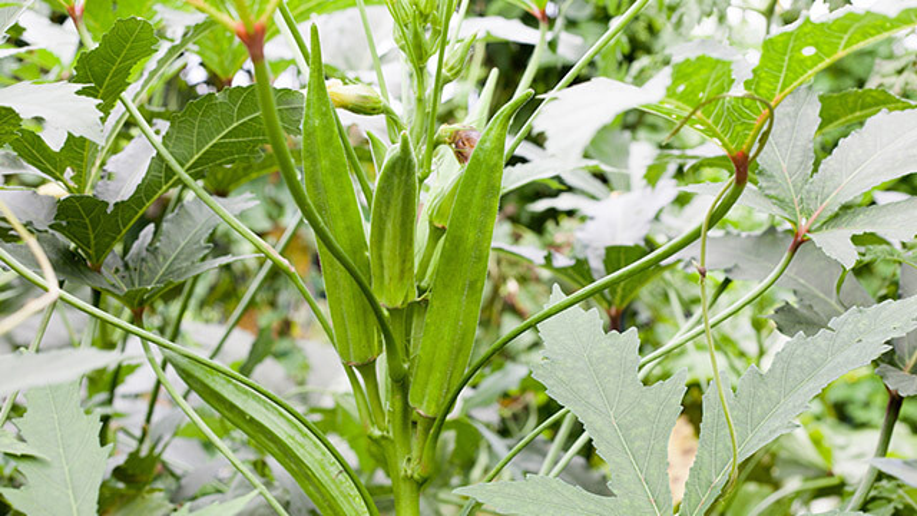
Sanity check: how long is the ridged okra pod at (x=337, y=217) really in millimeters?

157 millimeters.

Camera-to-okra leaf at (x=194, y=149) range in millimeters?

504 millimeters.

Would you say the ridged okra pod at (x=337, y=217) or the green stem at (x=314, y=217) is farther from the camera?

The ridged okra pod.

What distance is the lobed leaf at (x=115, y=60) from the camera at in millimeters?

452 millimeters.

What's the span of the green stem at (x=314, y=217) along its longest direction in millimeters?

127 millimeters.

